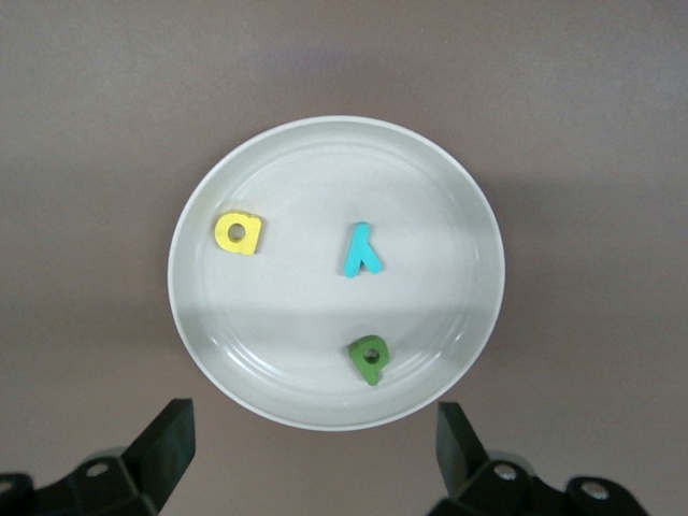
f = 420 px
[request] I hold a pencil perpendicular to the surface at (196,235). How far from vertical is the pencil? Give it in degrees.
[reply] 46°
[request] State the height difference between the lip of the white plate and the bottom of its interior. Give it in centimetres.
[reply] 2.2 centimeters
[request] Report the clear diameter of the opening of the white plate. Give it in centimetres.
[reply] 19.1 centimeters
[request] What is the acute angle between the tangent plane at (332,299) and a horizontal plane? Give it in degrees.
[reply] 1°
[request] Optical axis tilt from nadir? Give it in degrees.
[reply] 17°
